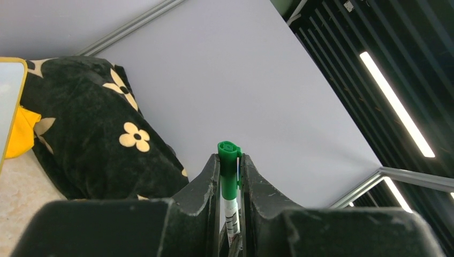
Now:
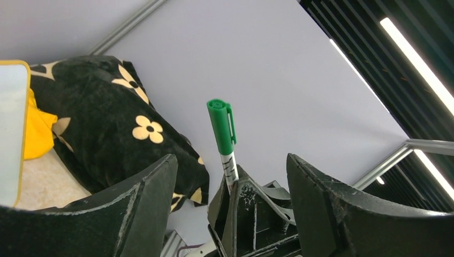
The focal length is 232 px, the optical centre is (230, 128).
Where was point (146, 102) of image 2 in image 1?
[136, 109]
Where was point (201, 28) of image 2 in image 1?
[197, 42]
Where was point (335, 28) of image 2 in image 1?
[320, 55]
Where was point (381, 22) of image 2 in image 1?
[360, 55]
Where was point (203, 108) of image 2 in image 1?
[191, 121]
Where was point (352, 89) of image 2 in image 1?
[334, 115]
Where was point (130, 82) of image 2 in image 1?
[121, 88]
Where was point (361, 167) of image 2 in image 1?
[338, 190]
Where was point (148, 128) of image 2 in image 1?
[135, 135]
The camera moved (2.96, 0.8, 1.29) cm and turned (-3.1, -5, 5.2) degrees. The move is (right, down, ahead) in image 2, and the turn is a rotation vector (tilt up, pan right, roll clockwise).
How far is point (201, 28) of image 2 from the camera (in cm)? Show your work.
In image 1: (197, 42)
Lens distortion: small
Without the rotation = (197, 42) rotated by (3.1, 5, -5.2) degrees = (209, 31)
Shift in x = 209 - 201 = 8 px, too small to triangulate
Depth by eye: about 88.3 cm
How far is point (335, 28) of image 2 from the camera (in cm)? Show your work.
In image 1: (320, 55)
Lens distortion: small
Without the rotation = (320, 55) rotated by (3.1, 5, -5.2) degrees = (338, 29)
Shift in x = 338 - 335 = 3 px, too small to triangulate
Depth by eye: about 268.7 cm
